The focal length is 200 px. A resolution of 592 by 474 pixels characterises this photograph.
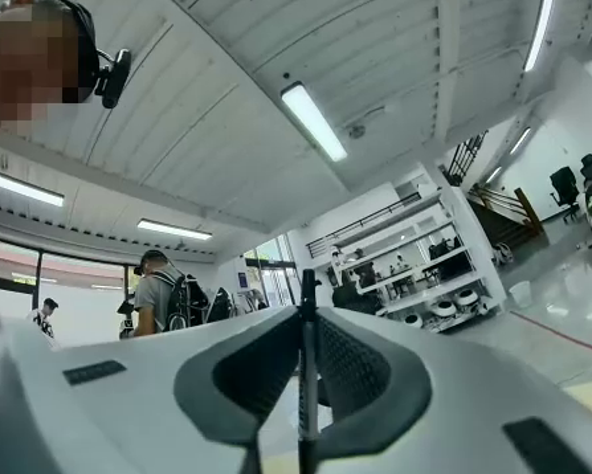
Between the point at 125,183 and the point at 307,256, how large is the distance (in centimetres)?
489.7

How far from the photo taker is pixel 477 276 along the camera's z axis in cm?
224.9

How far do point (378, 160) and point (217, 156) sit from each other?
256.7 cm

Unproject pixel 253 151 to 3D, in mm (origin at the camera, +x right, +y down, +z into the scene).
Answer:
(-524, -1024, 2253)

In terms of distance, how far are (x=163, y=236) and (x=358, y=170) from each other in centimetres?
390.1

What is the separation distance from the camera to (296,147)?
2.372 m

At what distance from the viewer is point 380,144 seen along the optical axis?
2719 millimetres

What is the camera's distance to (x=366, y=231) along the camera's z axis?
3048 millimetres

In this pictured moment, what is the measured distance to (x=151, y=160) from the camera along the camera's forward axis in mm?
1906

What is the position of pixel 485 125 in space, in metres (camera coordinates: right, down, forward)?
(3.390, -1.892, 2.345)

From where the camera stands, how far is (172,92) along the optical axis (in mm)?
1294

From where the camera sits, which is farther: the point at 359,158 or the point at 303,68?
the point at 359,158

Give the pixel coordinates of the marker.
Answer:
(306, 376)

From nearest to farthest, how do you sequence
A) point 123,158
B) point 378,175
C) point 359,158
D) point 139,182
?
1. point 123,158
2. point 139,182
3. point 359,158
4. point 378,175

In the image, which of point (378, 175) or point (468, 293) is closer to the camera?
point (468, 293)

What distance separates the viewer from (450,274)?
202.43 inches

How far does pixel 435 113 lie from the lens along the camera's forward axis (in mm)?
2244

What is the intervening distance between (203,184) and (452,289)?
3.693 m
